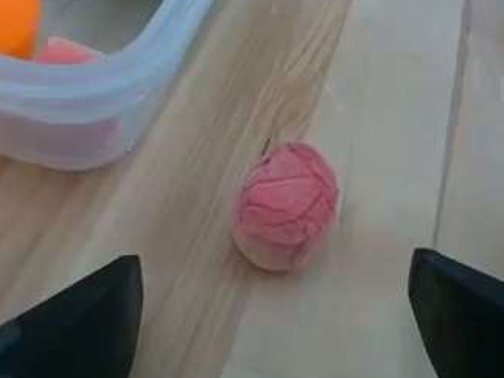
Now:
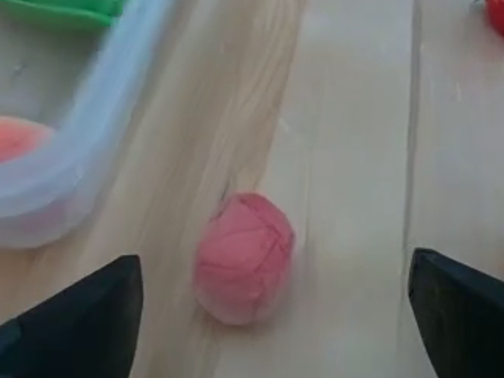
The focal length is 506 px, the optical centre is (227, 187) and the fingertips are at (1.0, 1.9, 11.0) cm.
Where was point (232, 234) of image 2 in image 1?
[280, 179]
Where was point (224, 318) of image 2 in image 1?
[260, 262]
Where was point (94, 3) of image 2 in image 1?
out of view
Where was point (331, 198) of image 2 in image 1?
[370, 166]
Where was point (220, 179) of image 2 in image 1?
[263, 132]
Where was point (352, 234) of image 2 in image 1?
[389, 205]
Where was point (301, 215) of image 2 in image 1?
[341, 177]
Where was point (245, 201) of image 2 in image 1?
[294, 150]
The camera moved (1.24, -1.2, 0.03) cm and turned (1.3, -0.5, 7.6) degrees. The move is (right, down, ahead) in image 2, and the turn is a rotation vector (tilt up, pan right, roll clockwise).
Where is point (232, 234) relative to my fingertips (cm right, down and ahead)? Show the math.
In image 1: (280, 179)
Lens distortion: small
With the camera's turn undone = (280, 179) rotated by (-1.3, 0.5, -7.6) degrees = (284, 183)
Parallax in x = 284 - 232 = 52 px
Pixels from centre = 284 - 227 = 57 px
Depth = (focal length * move right - pixels from centre * move ahead) / parallax = (506 * 1.24 - 57 * 0.03) / 52 = (627.44 - 1.71) / 52 = 625.73 / 52 = 12.0 cm
Right of the camera = (x - centre x) * depth / focal length = (232 - 227) * 12.0 / 506 = 0.1 cm
Down from the camera = (y - centre y) * depth / focal length = (234 - 187) * 12.0 / 506 = 1.1 cm
From the fingertips = (right, down, depth) - fingertips = (0.1, 1.1, 12.0) - (1.0, 1.9, 11.0) = (-0.9, -0.8, 1.0) cm
Between the fingers? maybe
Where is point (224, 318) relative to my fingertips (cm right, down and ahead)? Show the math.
In image 1: (260, 262)
Lens distortion: small
With the camera's turn undone = (260, 262) rotated by (-1.3, 0.5, -7.6) degrees = (275, 268)
Parallax in x = 275 - 224 = 51 px
Pixels from centre = 275 - 227 = 48 px
Depth = (focal length * move right - pixels from centre * move ahead) / parallax = (506 * 1.24 - 48 * 0.03) / 51 = (627.44 - 1.44) / 51 = 626 / 51 = 12.3 cm
Right of the camera = (x - centre x) * depth / focal length = (224 - 227) * 12.3 / 506 = -0.1 cm
Down from the camera = (y - centre y) * depth / focal length = (318 - 187) * 12.3 / 506 = 3.2 cm
From the fingertips = (right, down, depth) - fingertips = (-0.1, 3.2, 12.3) - (1.0, 1.9, 11.0) = (-1.1, 1.3, 1.3) cm
Between the fingers? maybe
